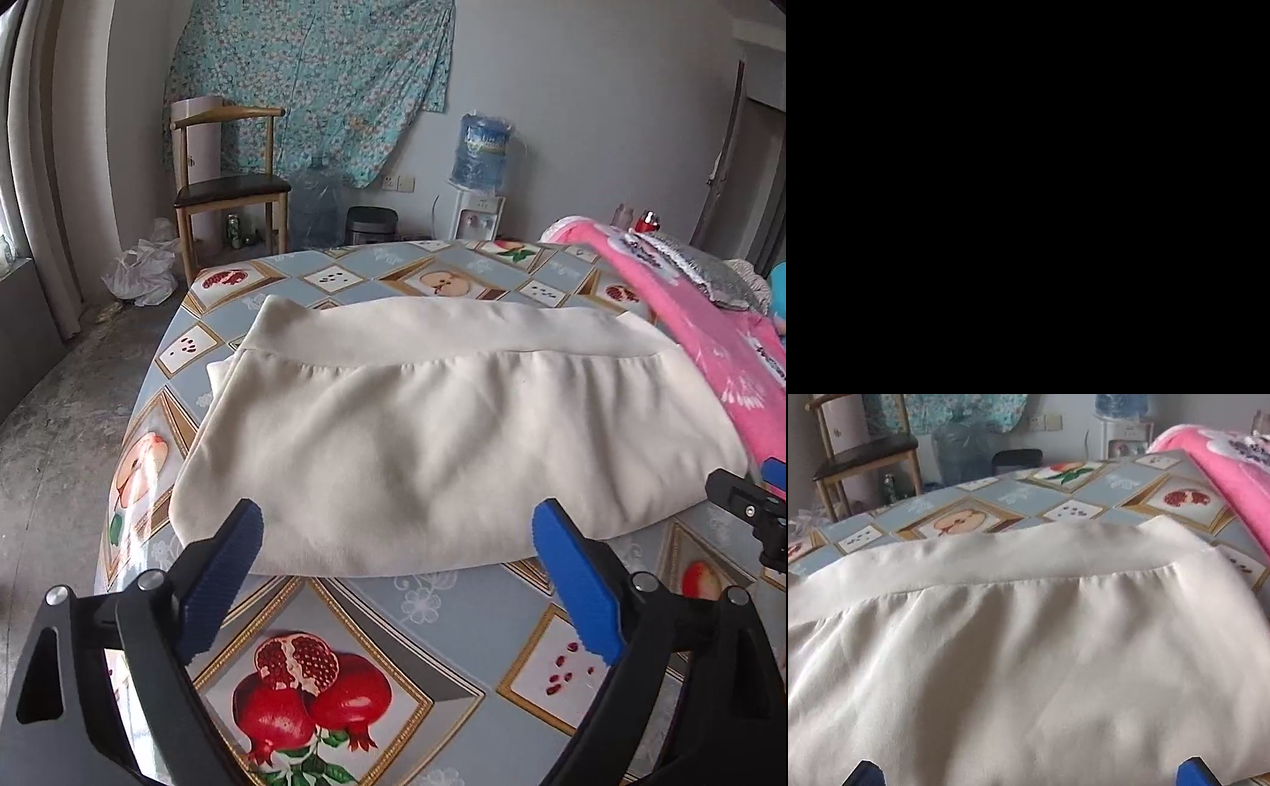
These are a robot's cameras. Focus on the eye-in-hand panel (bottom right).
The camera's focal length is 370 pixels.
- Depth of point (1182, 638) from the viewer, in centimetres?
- 22.3 cm
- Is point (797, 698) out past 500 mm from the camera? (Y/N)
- N
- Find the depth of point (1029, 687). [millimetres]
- 207 mm
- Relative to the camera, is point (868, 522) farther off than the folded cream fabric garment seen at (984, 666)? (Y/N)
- Y
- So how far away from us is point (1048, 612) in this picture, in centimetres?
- 24.3 cm
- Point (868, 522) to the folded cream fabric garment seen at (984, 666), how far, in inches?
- 15.1 in
